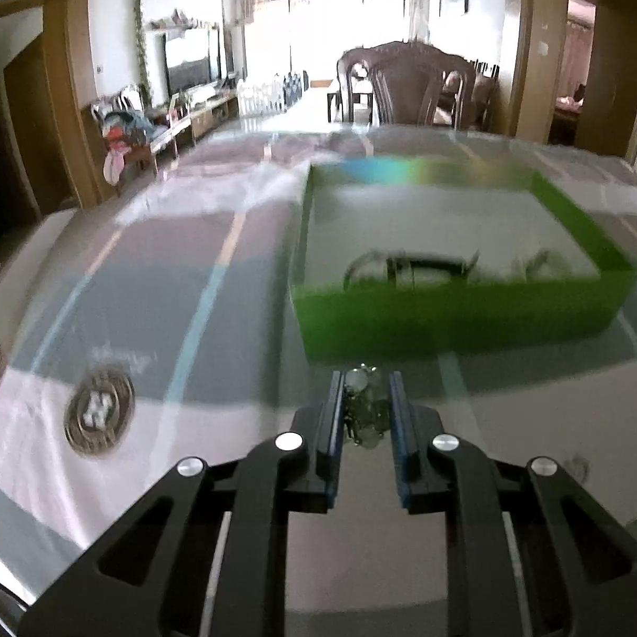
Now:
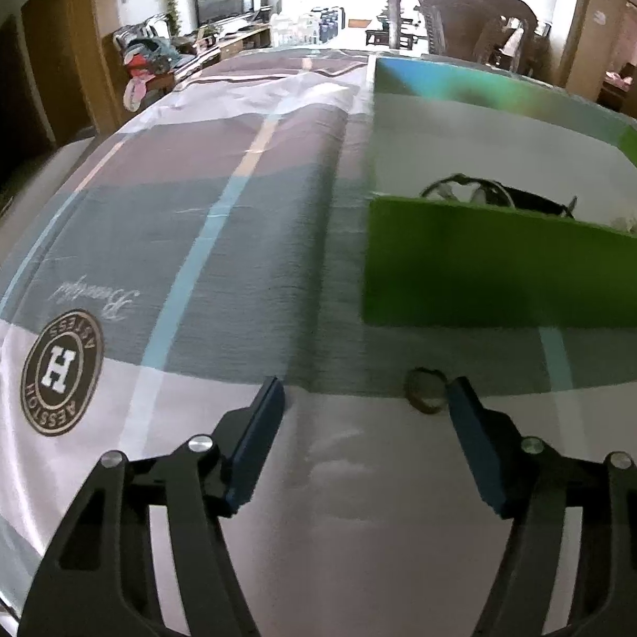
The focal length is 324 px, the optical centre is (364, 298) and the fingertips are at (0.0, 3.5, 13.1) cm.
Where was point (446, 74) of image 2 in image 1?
[370, 167]
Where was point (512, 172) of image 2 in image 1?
[427, 236]
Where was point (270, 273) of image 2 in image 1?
[247, 336]
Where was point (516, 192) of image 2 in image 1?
[418, 262]
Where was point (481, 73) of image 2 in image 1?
[401, 160]
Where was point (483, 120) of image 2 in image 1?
[405, 196]
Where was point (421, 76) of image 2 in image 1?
[348, 173]
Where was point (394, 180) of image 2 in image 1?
[325, 265]
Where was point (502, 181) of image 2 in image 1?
[412, 250]
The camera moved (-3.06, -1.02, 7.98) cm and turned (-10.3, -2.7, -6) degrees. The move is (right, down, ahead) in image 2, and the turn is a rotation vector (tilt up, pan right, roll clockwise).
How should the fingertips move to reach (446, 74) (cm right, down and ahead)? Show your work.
In image 1: (370, 167)
Lens distortion: too large to triangulate
Estimated depth ≈ 21.9 cm
Right of the camera ≈ 6.9 cm
Down from the camera ≈ -18.9 cm
From the fingertips = (right, down, depth) - fingertips = (6.9, -18.9, 21.9) - (0.0, 3.5, 13.1) = (6.9, -22.4, 8.8) cm
Is that point where the fingertips would close? no
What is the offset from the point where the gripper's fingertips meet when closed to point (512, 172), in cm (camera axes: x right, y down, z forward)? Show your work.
In image 1: (427, 236)
Lens distortion: too large to triangulate
Estimated depth ≈ 22.8 cm
Right of the camera ≈ 12.0 cm
Down from the camera ≈ -10.2 cm
From the fingertips = (right, down, depth) - fingertips = (12.0, -10.2, 22.8) - (0.0, 3.5, 13.1) = (12.0, -13.7, 9.7) cm
Is that point where the fingertips would close? no
